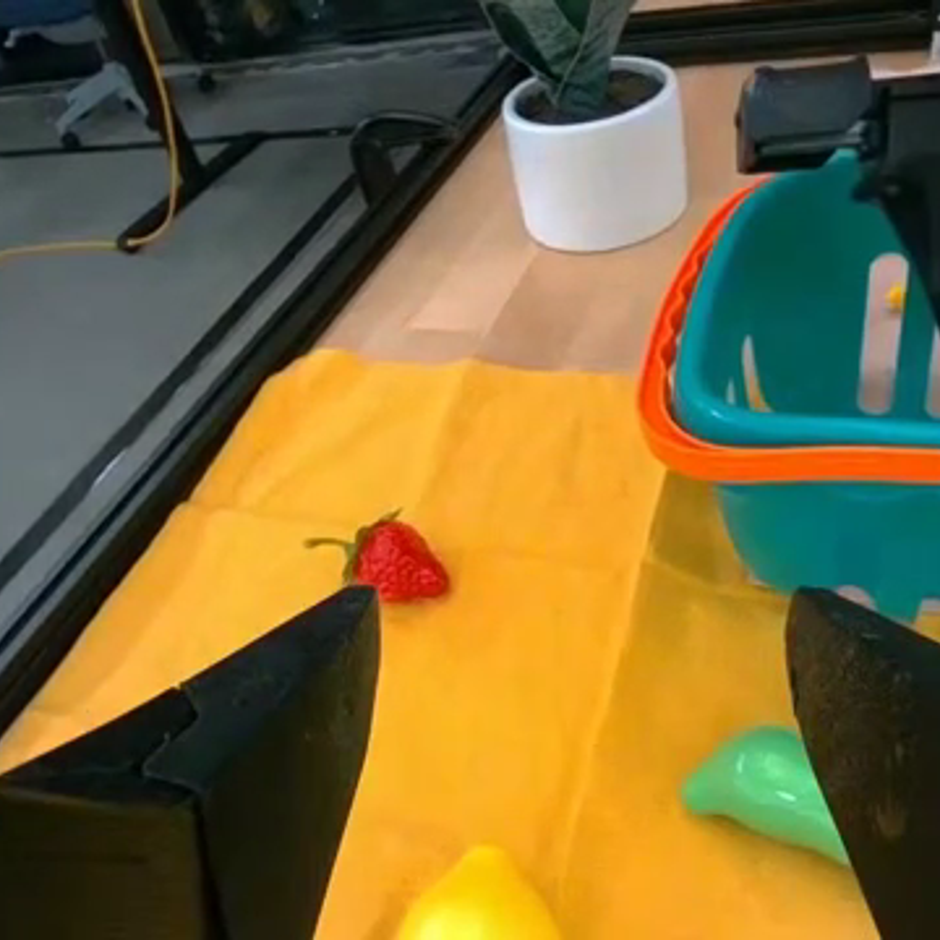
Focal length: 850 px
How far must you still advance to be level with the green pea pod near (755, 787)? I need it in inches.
3.3in
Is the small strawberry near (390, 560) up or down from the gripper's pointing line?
down
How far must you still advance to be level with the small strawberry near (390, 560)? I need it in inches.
7.1in
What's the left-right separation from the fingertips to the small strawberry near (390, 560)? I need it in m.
left by 0.054m
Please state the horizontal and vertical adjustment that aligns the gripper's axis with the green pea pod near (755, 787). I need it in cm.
right by 5.4cm and down by 9.6cm
